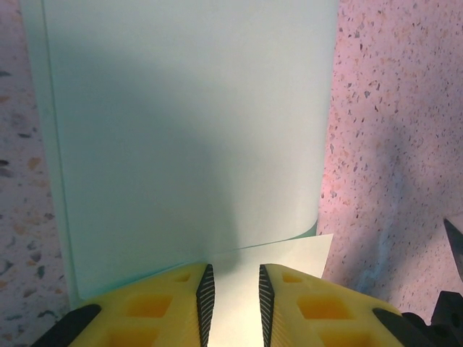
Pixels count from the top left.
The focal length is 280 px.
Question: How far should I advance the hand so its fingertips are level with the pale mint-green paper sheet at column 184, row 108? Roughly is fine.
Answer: 0.01 m.

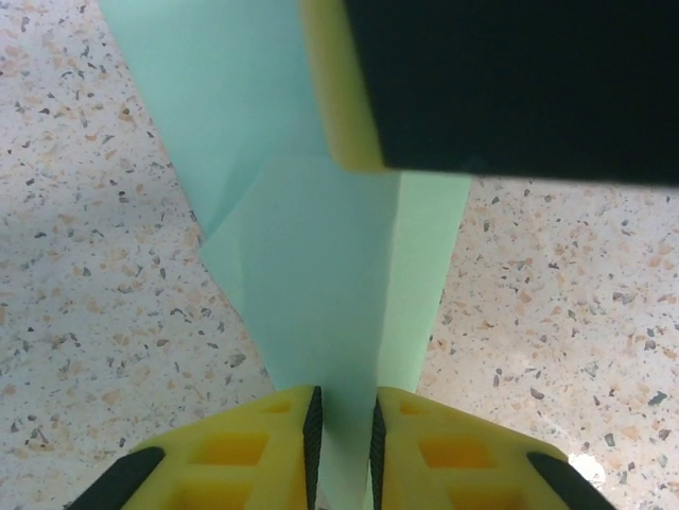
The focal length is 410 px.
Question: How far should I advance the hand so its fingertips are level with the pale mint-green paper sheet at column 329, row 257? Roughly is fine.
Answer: 0.04 m.

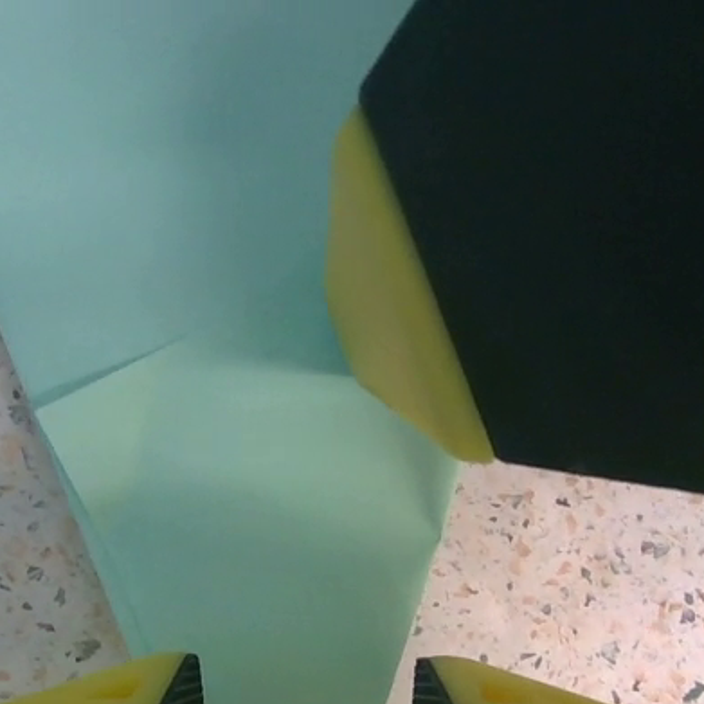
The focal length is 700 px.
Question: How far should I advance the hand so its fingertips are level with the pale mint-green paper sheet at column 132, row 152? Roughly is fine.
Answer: 0.07 m.

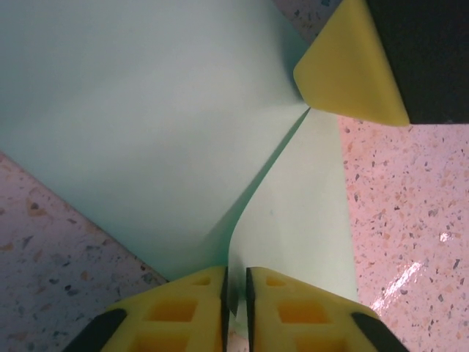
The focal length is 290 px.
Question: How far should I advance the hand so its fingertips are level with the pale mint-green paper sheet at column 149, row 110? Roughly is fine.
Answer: 0.02 m.

